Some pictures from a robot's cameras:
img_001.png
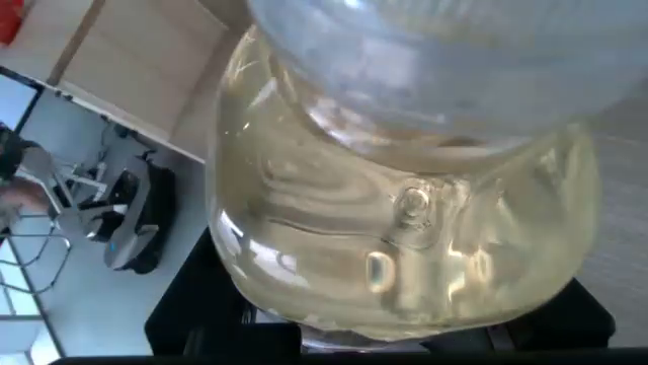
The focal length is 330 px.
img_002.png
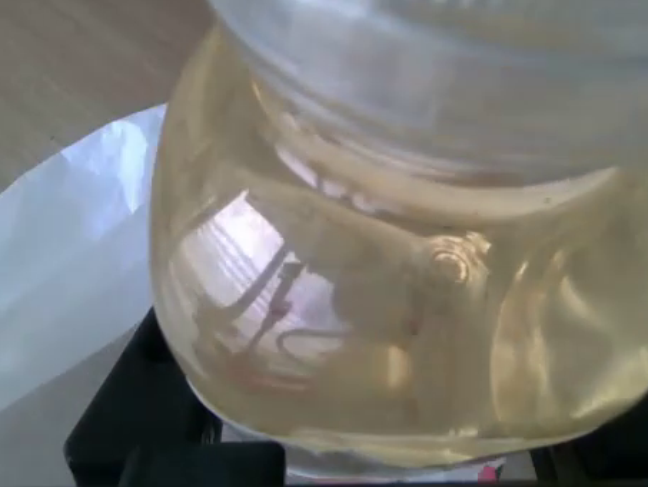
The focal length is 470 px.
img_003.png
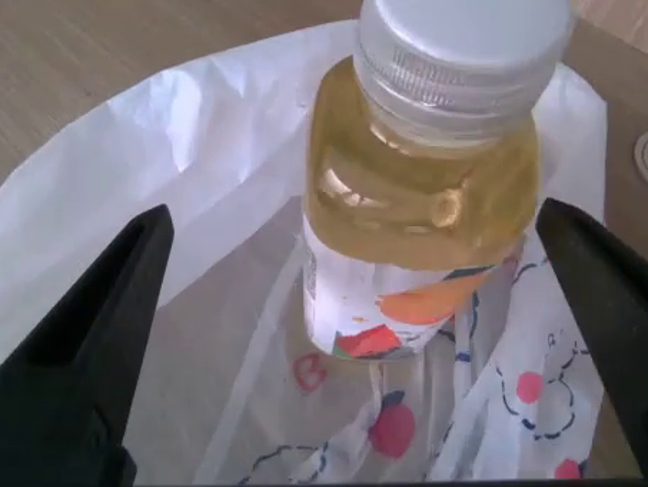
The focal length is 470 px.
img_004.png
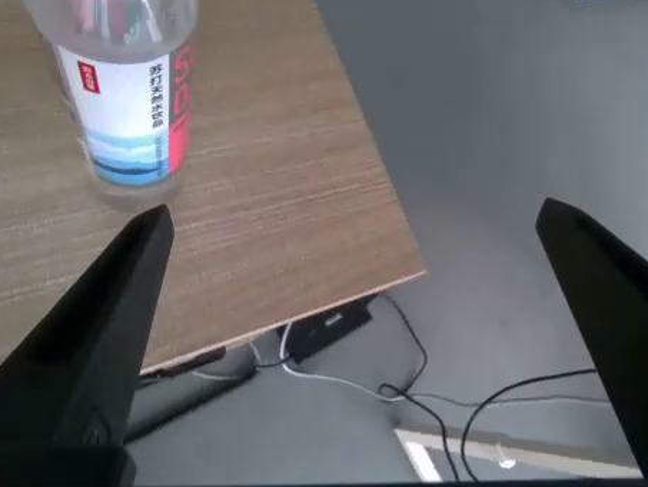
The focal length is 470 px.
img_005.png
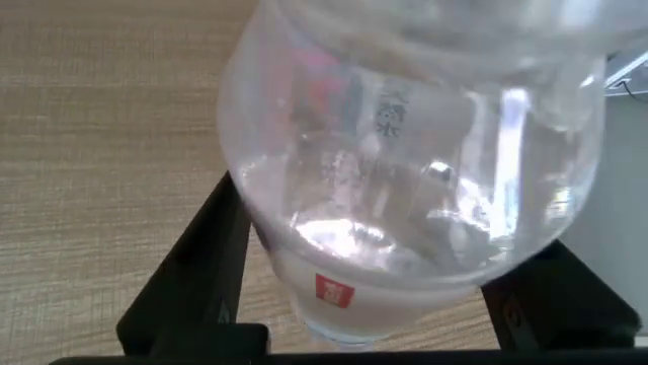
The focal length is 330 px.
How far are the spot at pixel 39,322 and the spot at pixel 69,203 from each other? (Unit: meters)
Looks like 0.064 m.
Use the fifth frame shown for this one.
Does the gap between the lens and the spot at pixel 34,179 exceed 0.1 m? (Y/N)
Y
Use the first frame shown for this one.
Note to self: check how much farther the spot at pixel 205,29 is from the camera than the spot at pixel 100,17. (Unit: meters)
Close to 0.153 m.
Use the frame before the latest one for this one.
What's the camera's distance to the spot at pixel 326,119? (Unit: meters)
0.376 m or so.
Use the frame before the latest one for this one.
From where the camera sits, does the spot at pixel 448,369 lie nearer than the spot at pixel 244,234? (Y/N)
N
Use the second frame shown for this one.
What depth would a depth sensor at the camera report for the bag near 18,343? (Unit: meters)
Roughly 0.219 m from the viewpoint.
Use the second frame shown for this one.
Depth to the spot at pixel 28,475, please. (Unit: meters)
0.201 m.
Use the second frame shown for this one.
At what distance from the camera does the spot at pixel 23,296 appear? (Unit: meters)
About 0.222 m.
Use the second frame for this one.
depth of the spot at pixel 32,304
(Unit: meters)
Maybe 0.222 m.
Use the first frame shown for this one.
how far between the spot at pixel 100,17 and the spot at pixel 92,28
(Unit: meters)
About 0.026 m, straight-line.
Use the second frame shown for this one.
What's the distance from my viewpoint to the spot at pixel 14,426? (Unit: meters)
That's 0.209 m.
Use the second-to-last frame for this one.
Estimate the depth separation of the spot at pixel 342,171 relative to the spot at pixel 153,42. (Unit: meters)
0.176 m farther.
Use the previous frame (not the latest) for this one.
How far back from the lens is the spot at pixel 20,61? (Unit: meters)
I'd say 0.313 m.
